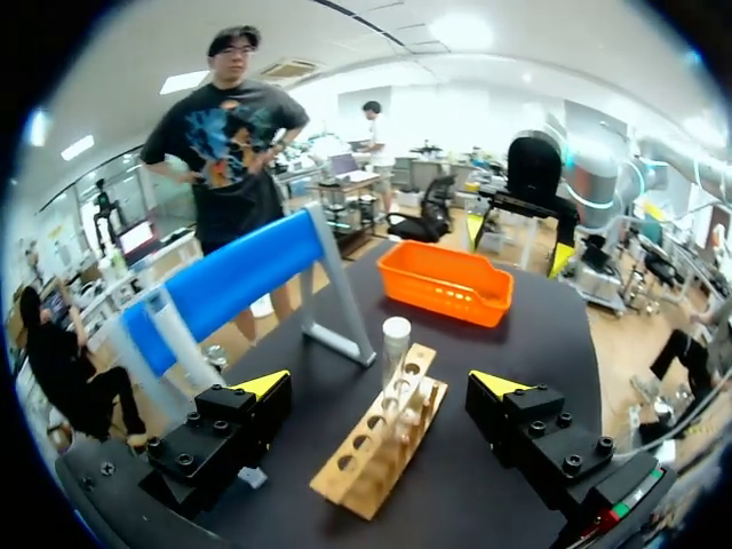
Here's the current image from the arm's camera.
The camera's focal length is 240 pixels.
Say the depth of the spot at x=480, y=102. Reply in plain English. Estimated at 11.3 feet.
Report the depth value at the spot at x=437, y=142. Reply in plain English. I'd say 14.3 feet.
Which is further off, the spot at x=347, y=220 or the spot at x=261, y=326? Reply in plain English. I think the spot at x=347, y=220.
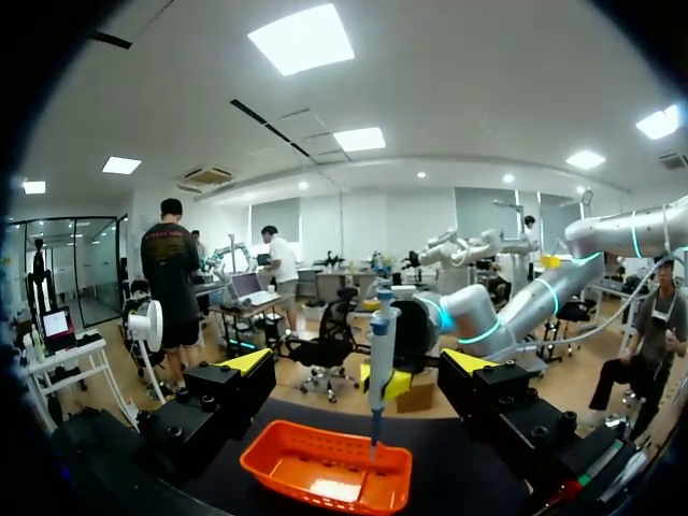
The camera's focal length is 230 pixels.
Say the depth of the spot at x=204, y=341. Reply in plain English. Estimated at 8.5 feet.
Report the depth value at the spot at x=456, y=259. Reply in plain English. I'd say 4.8 feet.
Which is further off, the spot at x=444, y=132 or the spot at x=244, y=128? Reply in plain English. I think the spot at x=444, y=132.
